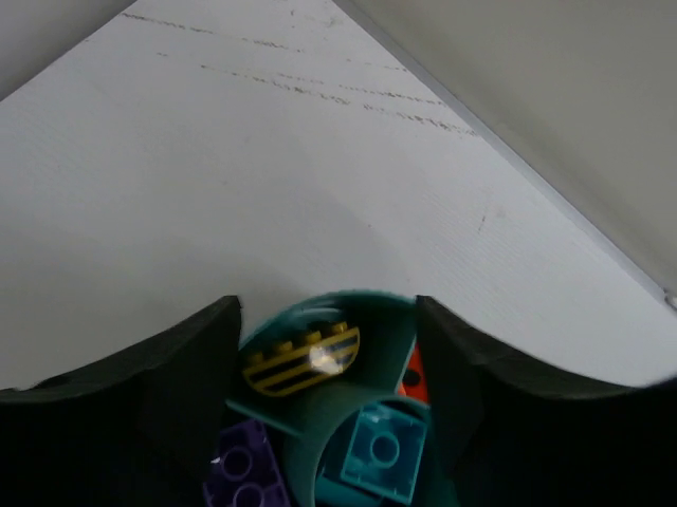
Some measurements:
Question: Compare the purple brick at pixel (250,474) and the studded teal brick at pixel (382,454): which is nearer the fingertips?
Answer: the studded teal brick

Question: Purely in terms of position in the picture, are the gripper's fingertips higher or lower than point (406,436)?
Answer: higher

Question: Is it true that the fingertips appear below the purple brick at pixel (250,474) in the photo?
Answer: no

